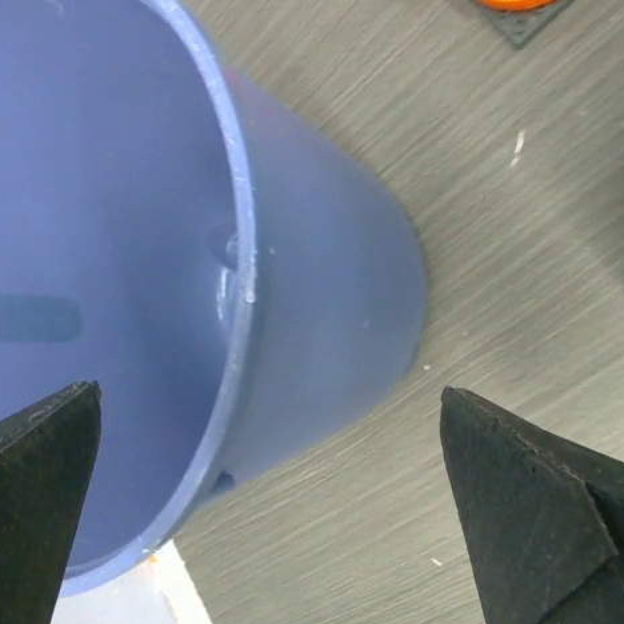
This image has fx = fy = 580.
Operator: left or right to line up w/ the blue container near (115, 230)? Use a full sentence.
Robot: The lateral correction needed for the blue container near (115, 230) is to the left.
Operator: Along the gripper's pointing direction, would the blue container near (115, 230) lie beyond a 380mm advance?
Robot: No
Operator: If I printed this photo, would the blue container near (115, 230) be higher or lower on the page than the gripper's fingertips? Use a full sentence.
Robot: The blue container near (115, 230) is higher in the photo.
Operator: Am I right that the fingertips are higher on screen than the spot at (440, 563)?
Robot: Yes.
